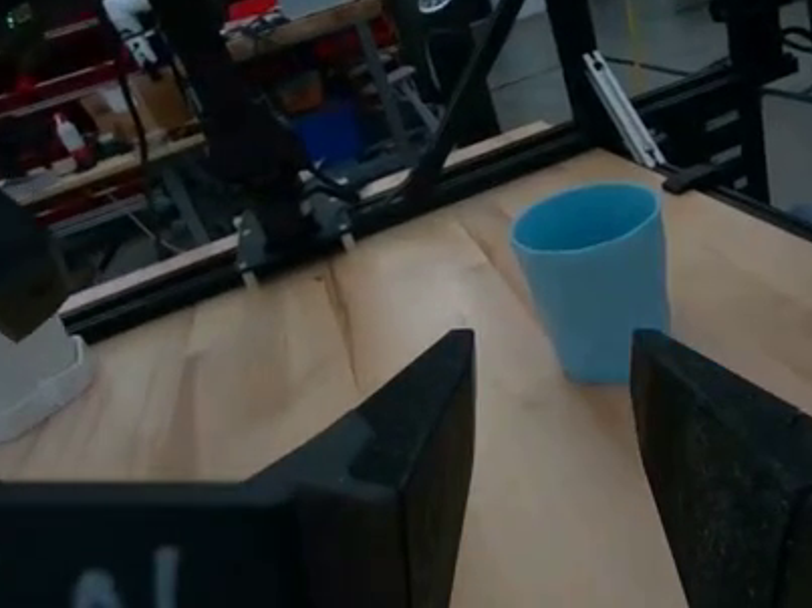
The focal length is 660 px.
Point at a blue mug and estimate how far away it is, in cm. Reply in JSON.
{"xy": [605, 266], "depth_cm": 34.4}
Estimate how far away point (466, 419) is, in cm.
8.9
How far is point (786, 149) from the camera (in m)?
2.82
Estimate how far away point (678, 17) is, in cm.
474.6
